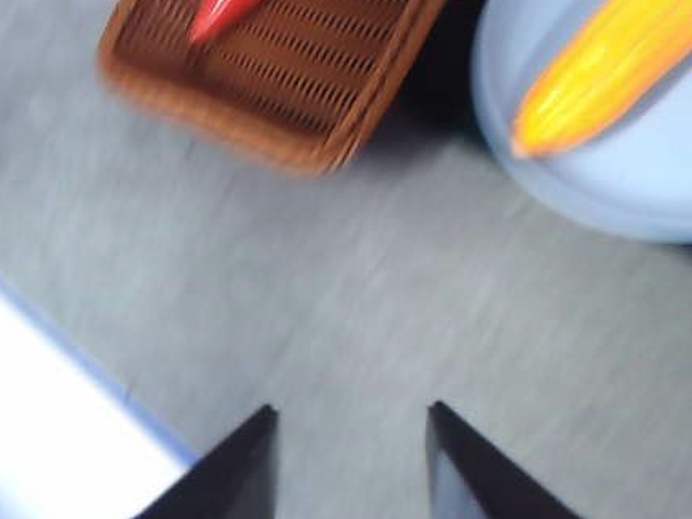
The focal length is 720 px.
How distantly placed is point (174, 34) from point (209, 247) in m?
0.133

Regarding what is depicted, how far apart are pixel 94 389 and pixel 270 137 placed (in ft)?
0.651

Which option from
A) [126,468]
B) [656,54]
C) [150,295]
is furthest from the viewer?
[150,295]

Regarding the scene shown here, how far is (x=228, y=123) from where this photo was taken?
0.371m

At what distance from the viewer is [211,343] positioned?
41.7cm

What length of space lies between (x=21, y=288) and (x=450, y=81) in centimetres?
31.3

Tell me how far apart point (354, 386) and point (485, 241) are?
4.00 inches

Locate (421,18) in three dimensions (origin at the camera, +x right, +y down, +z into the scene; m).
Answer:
(0.037, -0.117, 0.348)

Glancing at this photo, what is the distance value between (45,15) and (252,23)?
0.682ft

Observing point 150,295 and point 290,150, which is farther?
point 150,295

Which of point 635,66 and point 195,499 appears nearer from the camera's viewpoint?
point 195,499

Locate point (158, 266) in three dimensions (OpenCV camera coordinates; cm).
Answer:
(-11.6, 0.4, 44.7)

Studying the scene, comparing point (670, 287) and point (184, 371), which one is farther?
point (184, 371)

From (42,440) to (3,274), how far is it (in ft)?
0.404

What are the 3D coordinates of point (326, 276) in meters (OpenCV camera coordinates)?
(-0.011, 0.009, 0.400)

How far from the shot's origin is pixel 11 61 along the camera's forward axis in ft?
1.811

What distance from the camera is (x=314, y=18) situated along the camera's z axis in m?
0.426

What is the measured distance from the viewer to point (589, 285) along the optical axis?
0.344m

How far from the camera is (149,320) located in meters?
0.439

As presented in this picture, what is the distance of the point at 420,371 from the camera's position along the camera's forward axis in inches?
14.35

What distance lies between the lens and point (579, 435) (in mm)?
328

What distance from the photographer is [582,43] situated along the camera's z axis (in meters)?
0.327

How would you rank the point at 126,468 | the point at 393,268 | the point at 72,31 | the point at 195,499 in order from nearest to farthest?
the point at 195,499 < the point at 393,268 < the point at 126,468 < the point at 72,31
